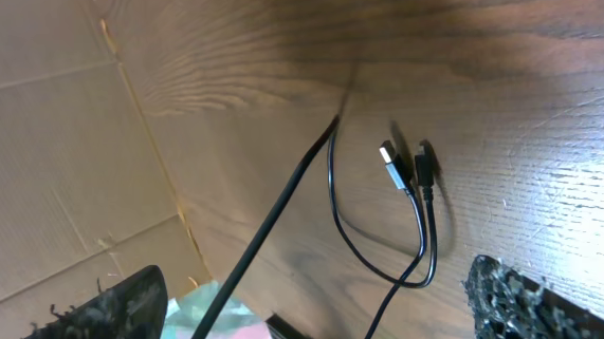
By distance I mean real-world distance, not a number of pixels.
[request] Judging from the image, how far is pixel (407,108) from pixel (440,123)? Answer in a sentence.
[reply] Measured point to point, pixel (407,108) and pixel (440,123) are 0.9 in apart.
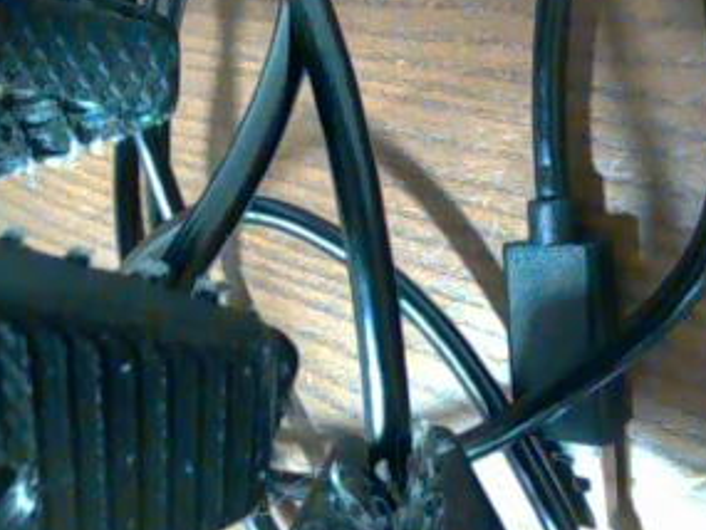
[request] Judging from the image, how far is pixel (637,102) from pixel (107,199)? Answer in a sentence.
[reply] Measured point to point, pixel (637,102) and pixel (107,199) are 4.8 in apart.
